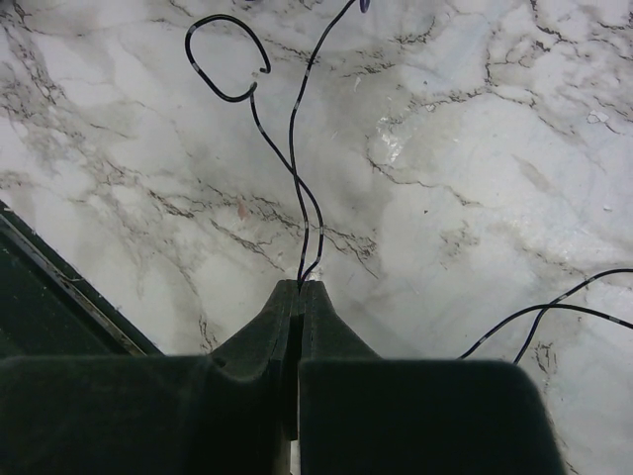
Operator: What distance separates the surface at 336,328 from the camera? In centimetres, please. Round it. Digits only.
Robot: 10
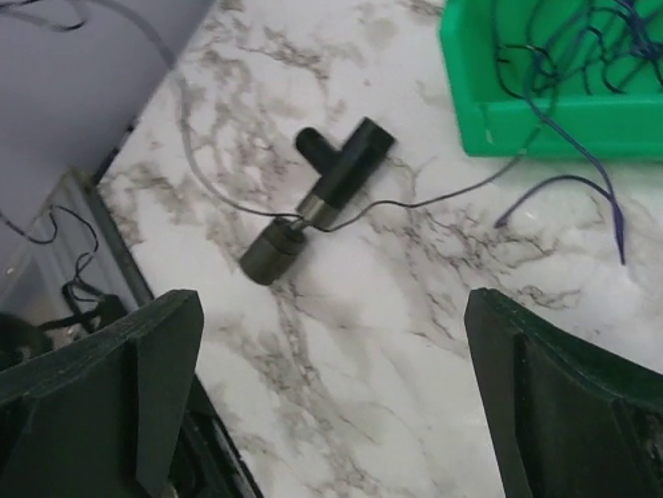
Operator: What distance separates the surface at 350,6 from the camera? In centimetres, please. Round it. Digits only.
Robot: 38
